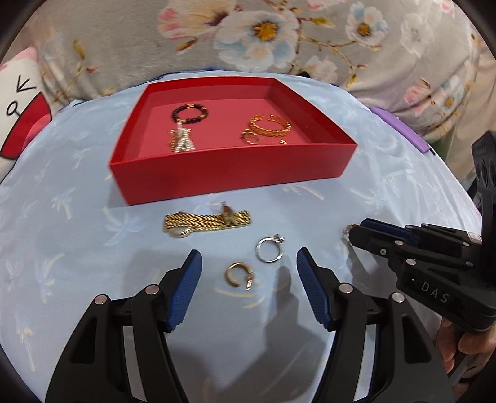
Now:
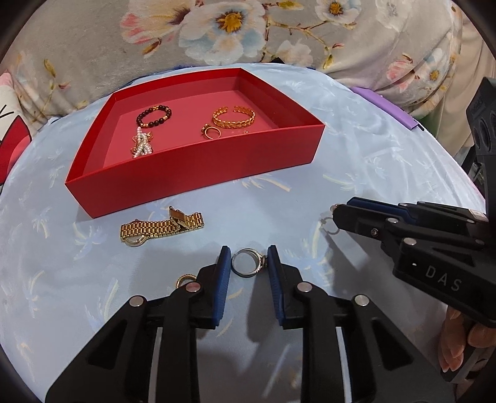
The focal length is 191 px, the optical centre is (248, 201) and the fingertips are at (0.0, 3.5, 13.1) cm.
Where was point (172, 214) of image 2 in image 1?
[225, 209]
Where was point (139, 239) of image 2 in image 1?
[184, 231]
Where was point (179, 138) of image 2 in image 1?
[218, 138]
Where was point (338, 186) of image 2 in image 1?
[363, 200]
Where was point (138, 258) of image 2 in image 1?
[180, 250]
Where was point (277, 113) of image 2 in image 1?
[310, 127]
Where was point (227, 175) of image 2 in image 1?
[264, 180]
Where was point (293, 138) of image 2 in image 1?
[327, 153]
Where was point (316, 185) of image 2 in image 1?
[344, 198]
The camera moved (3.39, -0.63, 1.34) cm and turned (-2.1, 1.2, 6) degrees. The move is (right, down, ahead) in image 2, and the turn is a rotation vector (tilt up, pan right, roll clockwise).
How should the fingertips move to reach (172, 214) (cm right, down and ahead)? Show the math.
Same point in image 1: (225, 209)
Lens distortion: small
Without the rotation = (225, 209) rotated by (2.1, -1.2, -6) degrees = (222, 205)
Shift in x = 222 - 172 = 50 px
Pixels from centre = 222 - 248 = -26 px
Depth = (focal length × move right - pixels from centre × move ahead) / shift = (191 × 3.39 - (-26) × 1.34) / 50 = (647.49 - (-34.84)) / 50 = 682.33 / 50 = 13.6 cm
Right of the camera ≈ -5.7 cm
Down from the camera ≈ 1.0 cm
From the fingertips = (right, down, depth) - fingertips = (-5.7, 1.0, 13.6) - (0.0, 3.5, 13.1) = (-5.7, -2.5, 0.5) cm
Between the fingers? no
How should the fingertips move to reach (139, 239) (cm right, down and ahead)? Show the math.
Same point in image 1: (184, 231)
Lens distortion: too large to triangulate
Depth ≈ 12.6 cm
Right of the camera ≈ -8.3 cm
Down from the camera ≈ 2.9 cm
From the fingertips = (right, down, depth) - fingertips = (-8.3, 2.9, 12.6) - (0.0, 3.5, 13.1) = (-8.3, -0.6, -0.5) cm
Between the fingers? no
